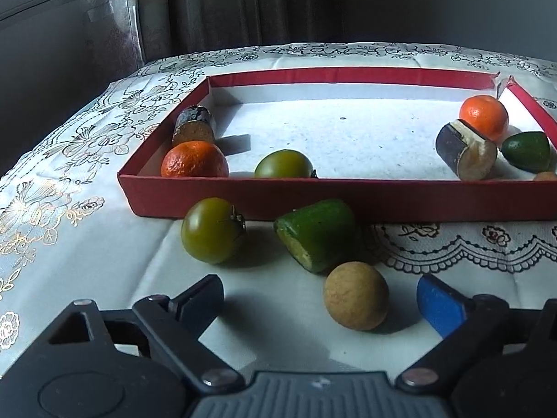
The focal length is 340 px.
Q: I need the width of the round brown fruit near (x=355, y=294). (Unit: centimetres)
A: 2.7 centimetres
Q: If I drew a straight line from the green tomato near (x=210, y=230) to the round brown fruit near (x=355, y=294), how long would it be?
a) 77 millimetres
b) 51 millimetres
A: a) 77 millimetres
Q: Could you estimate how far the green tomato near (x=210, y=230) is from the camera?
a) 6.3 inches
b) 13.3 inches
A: a) 6.3 inches
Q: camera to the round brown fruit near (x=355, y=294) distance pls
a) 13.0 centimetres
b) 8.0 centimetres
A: a) 13.0 centimetres
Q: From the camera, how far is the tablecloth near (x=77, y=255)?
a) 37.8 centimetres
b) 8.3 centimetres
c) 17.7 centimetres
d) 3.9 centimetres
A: c) 17.7 centimetres
